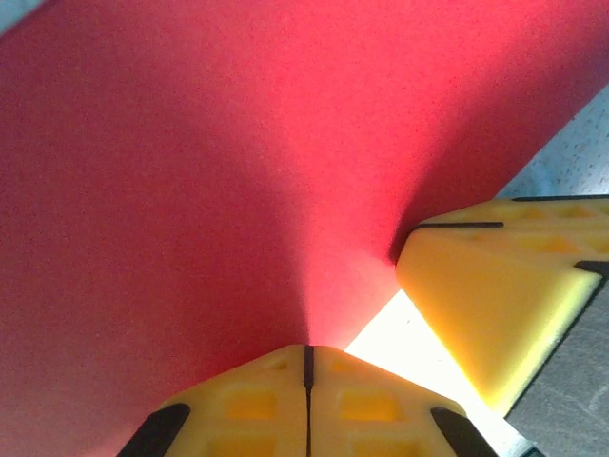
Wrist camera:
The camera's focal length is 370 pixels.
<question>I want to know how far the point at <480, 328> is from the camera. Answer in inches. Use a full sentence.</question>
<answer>The distance between the lens and the point at <480, 328> is 3.0 in.</answer>
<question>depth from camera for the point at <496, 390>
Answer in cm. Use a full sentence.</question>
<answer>Along the camera's viewing axis, the point at <496, 390> is 7.3 cm out.</answer>
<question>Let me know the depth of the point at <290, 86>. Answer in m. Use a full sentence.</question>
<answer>From the viewpoint of this photo, the point at <290, 86> is 0.064 m away.</answer>
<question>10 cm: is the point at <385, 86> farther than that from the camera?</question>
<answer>No</answer>
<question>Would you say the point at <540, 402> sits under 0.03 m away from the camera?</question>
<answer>No</answer>
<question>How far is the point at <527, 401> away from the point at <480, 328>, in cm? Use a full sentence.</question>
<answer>The distance of the point at <527, 401> from the point at <480, 328> is about 1.6 cm.</answer>
